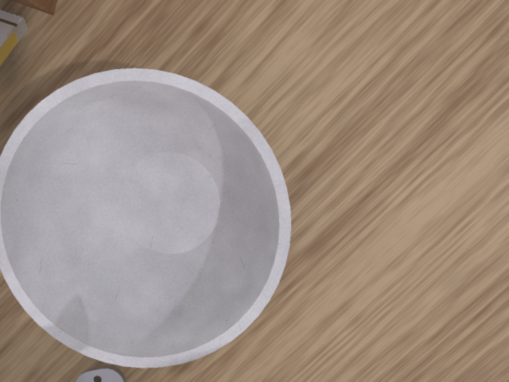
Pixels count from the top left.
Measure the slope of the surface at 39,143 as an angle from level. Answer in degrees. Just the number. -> 83
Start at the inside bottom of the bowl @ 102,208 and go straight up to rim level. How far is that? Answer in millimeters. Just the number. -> 47
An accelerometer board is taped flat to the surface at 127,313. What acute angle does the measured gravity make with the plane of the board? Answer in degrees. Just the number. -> 24
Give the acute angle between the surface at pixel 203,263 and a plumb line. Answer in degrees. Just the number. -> 51
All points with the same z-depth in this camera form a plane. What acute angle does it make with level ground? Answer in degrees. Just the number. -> 7
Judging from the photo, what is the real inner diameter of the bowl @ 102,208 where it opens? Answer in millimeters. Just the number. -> 98
